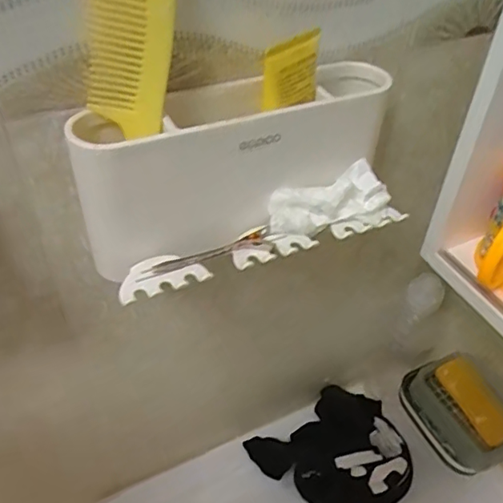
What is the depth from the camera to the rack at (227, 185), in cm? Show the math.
Edges: (68, 155), (392, 83)
Actual span parallel to the image plane ≈ 23.1 cm
Apparent span = sqrt((392 - 68)^2 + (155 - 83)^2) = 332 px
Focal length ≈ 540 px
Distance from the camera = focal length * actual span / apparent span = 540 * 23.1 / 332 = 37.6 cm
